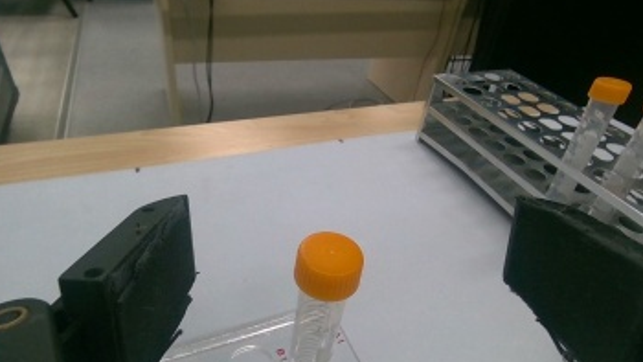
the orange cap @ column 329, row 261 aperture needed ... 20 mm
